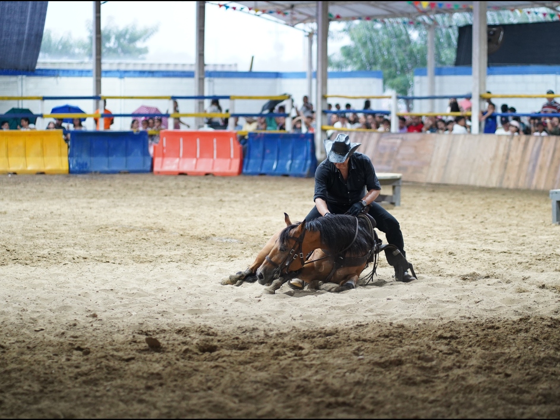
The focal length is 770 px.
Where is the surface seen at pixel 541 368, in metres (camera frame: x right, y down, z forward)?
(1.50, 0.91, 4.35)

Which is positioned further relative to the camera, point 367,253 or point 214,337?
point 367,253

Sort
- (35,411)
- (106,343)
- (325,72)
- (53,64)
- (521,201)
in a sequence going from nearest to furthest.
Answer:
1. (35,411)
2. (106,343)
3. (521,201)
4. (325,72)
5. (53,64)

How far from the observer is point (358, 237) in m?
6.33

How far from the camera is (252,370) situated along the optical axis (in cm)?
433

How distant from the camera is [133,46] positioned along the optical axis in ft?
256

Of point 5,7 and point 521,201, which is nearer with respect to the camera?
point 521,201

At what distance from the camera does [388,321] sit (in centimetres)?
541

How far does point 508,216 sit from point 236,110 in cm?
2937

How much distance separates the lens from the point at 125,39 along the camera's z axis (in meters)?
76.7

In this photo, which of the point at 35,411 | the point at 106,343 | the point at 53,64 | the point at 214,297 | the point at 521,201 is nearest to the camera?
the point at 35,411

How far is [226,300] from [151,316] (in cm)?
73

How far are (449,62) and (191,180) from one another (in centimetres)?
4214

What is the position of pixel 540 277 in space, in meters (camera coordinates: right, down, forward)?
(2.39, 0.62, 6.95)

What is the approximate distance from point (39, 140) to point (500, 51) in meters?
17.7

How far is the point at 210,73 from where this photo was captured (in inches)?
1395

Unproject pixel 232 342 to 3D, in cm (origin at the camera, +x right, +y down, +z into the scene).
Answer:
(-30, 84, 491)

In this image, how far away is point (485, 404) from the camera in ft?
12.4

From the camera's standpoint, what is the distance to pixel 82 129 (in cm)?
2002

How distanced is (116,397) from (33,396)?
42cm

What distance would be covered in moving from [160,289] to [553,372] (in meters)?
3.34

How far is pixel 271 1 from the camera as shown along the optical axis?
22747 millimetres

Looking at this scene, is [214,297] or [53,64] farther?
[53,64]
